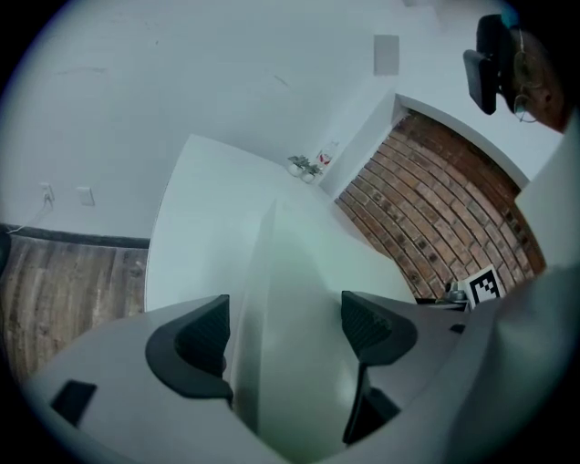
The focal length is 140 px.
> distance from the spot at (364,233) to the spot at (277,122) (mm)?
689 mm
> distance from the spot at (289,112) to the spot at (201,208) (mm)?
581 mm
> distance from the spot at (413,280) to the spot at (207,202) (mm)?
809 mm
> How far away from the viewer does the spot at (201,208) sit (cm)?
17.0 cm
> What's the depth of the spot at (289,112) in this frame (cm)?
47.7 cm
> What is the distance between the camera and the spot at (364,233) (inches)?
27.3 in
